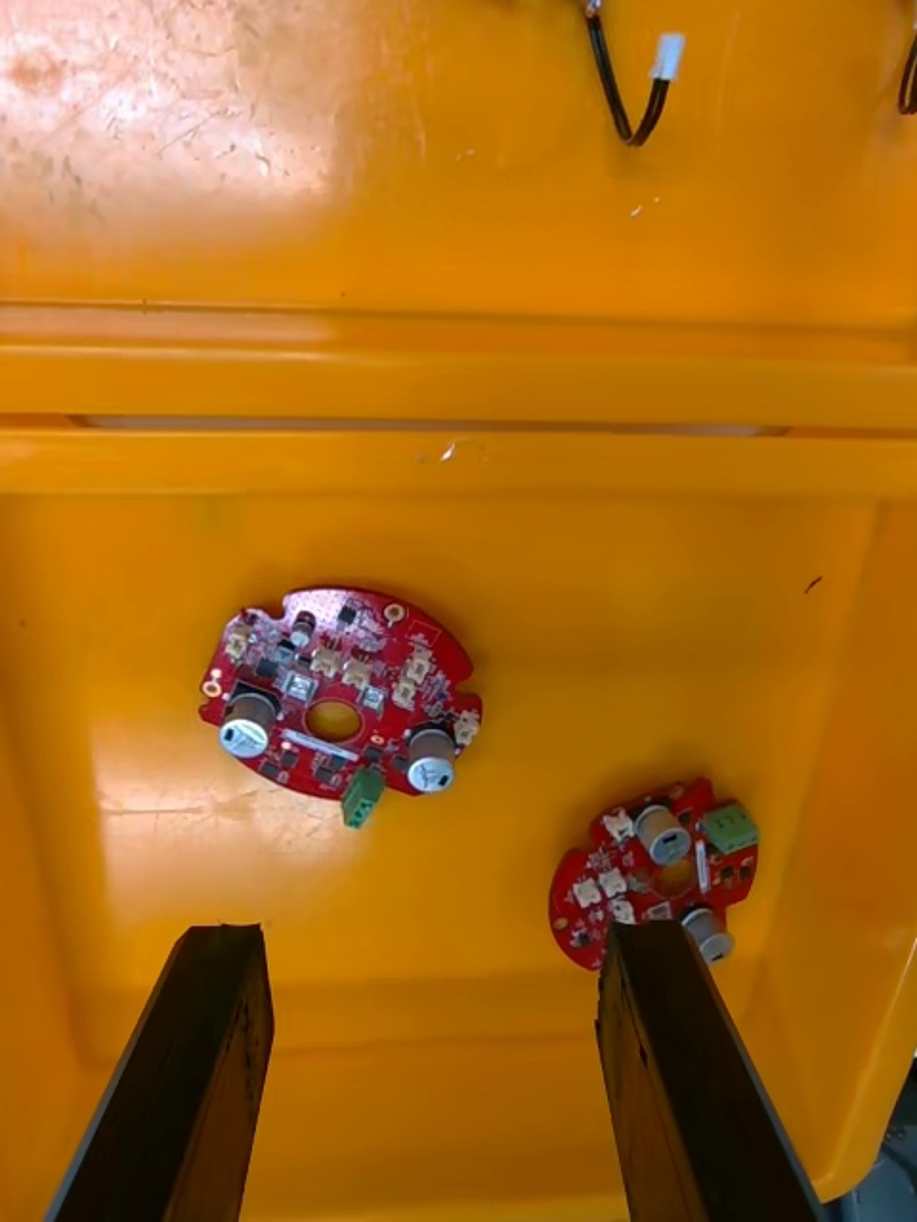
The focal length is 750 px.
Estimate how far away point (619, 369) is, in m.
0.17
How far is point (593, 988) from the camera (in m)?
0.33
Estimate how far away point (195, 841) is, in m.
0.28
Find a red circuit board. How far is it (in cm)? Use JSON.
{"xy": [616, 871], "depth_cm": 28.6}
